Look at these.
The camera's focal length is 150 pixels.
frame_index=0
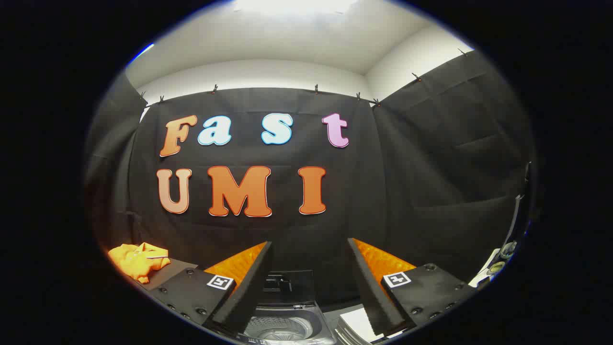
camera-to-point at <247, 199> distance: 31.8 inches
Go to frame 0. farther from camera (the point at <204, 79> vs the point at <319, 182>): the point at <204, 79>
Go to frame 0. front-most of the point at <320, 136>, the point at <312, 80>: the point at <320, 136>
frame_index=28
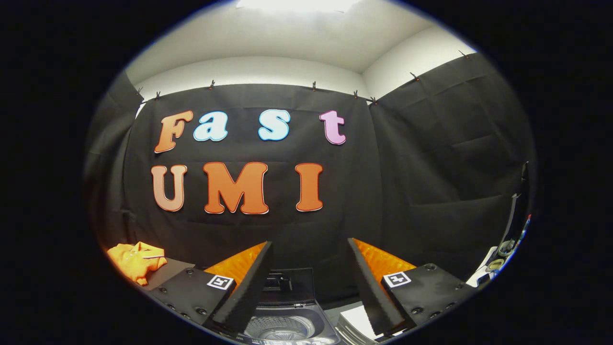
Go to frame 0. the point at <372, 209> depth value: 39.8 inches
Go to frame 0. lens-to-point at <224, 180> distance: 31.1 inches
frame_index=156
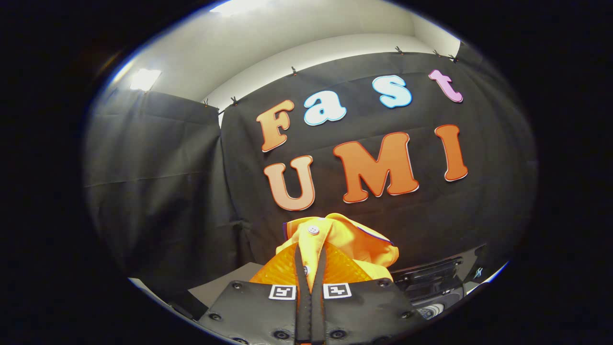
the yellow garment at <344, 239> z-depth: 5.4 inches
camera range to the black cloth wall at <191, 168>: 28.2 inches
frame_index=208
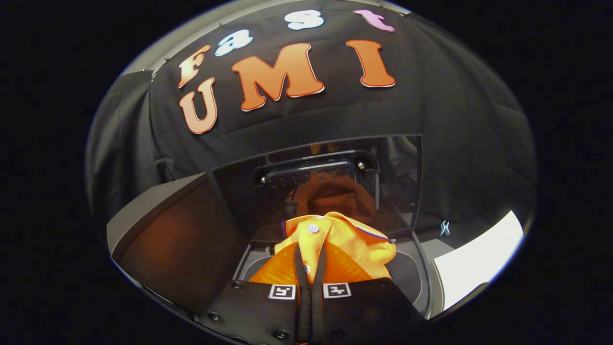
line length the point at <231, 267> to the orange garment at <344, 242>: 13.1 inches
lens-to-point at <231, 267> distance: 11.0 inches
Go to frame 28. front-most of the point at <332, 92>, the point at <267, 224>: the point at <267, 224>
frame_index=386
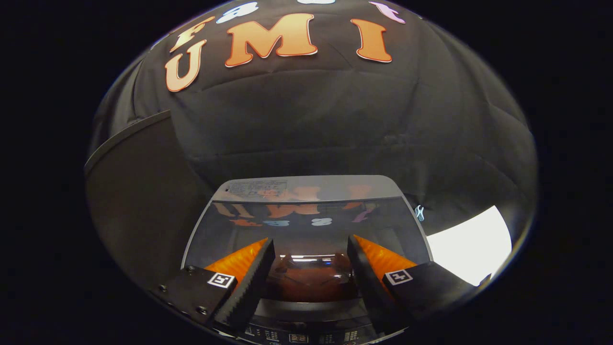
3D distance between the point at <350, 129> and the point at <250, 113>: 17.0 inches
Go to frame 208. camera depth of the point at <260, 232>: 13.6 inches
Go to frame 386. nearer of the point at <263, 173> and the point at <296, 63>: the point at <296, 63>
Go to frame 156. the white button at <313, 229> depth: 5.4 inches
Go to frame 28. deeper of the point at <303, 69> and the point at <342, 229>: the point at <303, 69>
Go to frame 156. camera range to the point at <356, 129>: 28.4 inches
